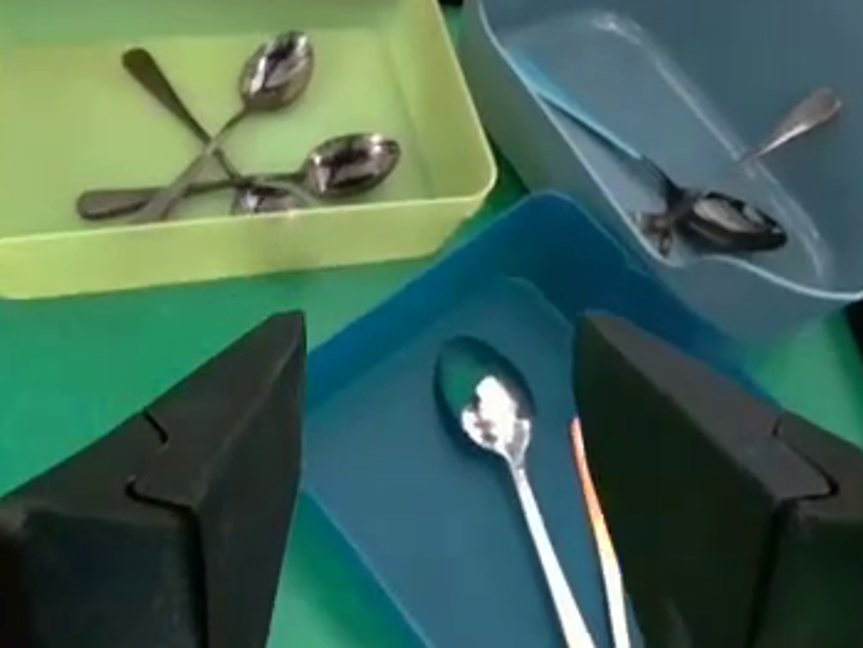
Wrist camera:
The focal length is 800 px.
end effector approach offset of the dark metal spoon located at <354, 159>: 32.0 cm
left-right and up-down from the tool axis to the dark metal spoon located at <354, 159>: left 1.1 cm; down 7.2 cm
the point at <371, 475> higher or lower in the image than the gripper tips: lower
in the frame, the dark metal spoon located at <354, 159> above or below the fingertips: above
